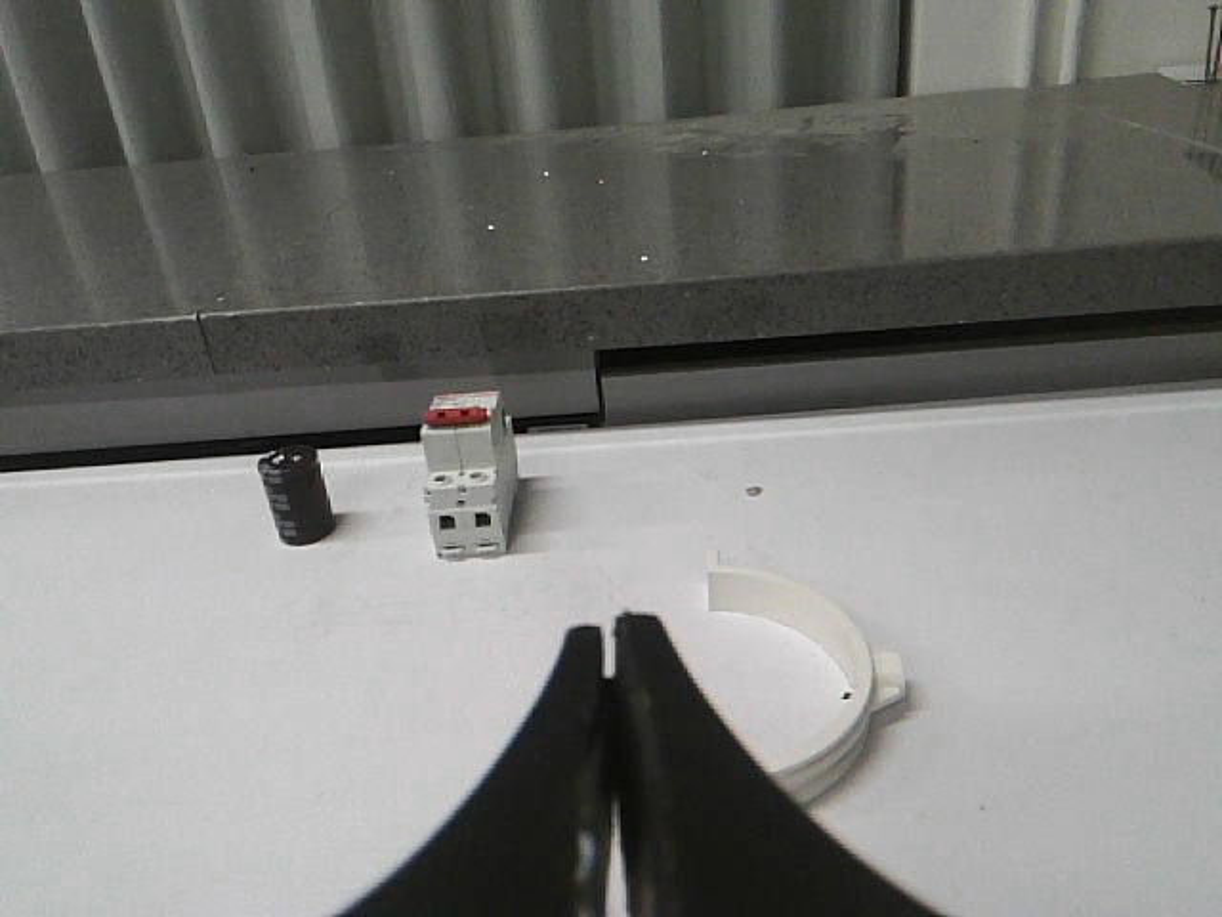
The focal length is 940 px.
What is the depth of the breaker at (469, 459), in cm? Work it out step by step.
Physical size ≈ 8.2 cm
Endpoints: (465, 395), (475, 555)
Size in pixels = √((475 − 465)² + (555 − 395)²) = 160 px
Distance = focal length × physical size ÷ size in pixels = 940 × 8.2 ÷ 160 = 48.2 cm
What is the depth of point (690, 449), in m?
0.560
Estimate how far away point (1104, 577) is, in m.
0.418
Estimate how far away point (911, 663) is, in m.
0.381
